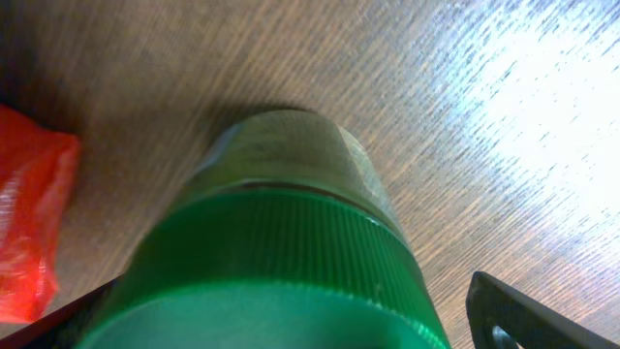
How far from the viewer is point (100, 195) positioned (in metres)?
0.13

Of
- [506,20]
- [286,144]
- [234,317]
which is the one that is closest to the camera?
[234,317]

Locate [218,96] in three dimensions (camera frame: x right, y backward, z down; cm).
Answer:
(-3.2, -11.2, -2.7)

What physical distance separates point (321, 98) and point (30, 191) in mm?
96

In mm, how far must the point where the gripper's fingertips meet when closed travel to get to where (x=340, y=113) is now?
61

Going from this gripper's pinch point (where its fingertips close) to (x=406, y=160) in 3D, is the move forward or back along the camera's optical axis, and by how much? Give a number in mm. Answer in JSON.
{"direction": "forward", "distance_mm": 28}

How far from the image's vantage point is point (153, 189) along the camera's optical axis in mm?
128

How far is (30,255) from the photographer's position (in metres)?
0.11

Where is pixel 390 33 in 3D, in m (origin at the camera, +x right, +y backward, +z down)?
(0.028, -0.103, -0.046)

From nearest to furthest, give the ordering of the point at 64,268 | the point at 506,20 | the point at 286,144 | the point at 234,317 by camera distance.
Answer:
the point at 234,317, the point at 286,144, the point at 506,20, the point at 64,268

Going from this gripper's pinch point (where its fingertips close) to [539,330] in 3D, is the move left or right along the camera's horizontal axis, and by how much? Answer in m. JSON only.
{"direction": "right", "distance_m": 0.047}

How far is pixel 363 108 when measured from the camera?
114 millimetres

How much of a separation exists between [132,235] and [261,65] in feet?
0.31

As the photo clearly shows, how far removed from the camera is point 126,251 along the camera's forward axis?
0.467ft

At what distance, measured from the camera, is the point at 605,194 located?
13.0 cm

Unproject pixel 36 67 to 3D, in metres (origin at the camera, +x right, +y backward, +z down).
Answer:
(-0.093, -0.107, -0.036)

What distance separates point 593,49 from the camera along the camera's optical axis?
0.346 ft

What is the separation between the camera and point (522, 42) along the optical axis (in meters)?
0.10

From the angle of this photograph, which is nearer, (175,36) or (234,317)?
(234,317)

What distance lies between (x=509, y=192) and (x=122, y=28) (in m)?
0.16

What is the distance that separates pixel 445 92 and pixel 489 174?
0.04m

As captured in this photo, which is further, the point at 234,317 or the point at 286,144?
the point at 286,144

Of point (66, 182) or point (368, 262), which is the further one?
point (66, 182)

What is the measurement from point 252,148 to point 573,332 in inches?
3.04

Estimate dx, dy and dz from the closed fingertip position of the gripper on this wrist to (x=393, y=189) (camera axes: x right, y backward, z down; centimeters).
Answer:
(3.6, -3.4, -2.8)

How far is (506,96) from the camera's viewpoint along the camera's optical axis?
0.11 meters

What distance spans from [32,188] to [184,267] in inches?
3.37
